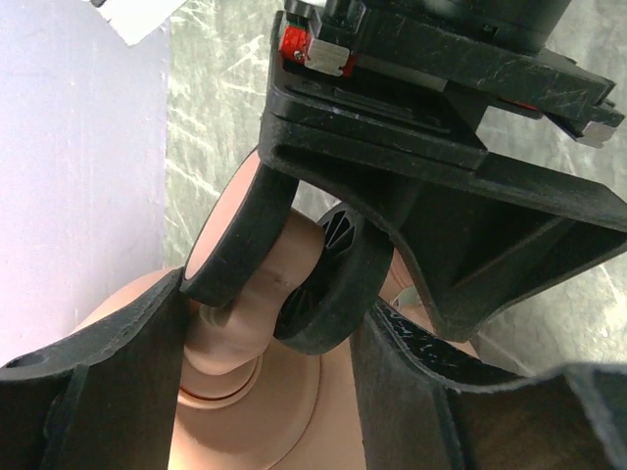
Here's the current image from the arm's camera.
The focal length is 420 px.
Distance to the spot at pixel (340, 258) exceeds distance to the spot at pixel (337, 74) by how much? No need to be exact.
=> Something like 0.04 m.
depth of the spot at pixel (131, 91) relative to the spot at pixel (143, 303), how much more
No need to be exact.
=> By about 0.36 m.
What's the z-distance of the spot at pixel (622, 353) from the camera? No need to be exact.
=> Approximately 0.25 m.
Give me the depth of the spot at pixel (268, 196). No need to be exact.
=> Maybe 0.12 m.
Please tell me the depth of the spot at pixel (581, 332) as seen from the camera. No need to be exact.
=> The spot at pixel (581, 332) sits about 0.26 m away.
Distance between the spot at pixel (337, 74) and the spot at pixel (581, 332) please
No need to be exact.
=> I'd say 0.24 m.
